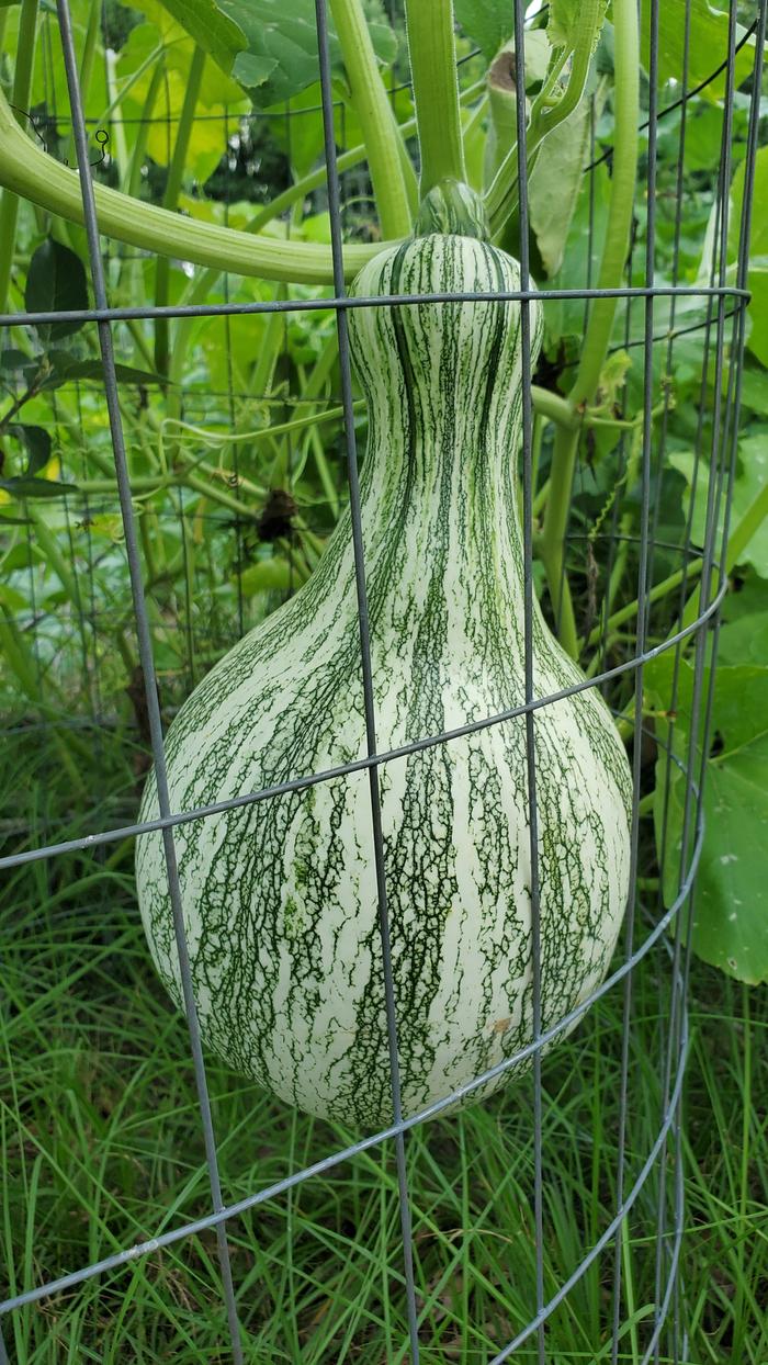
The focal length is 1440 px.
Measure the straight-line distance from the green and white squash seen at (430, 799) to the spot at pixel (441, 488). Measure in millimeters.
The green and white squash seen at (430, 799) and the spot at pixel (441, 488) are 114 millimeters apart.

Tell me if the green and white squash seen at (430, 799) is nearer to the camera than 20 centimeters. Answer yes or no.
no

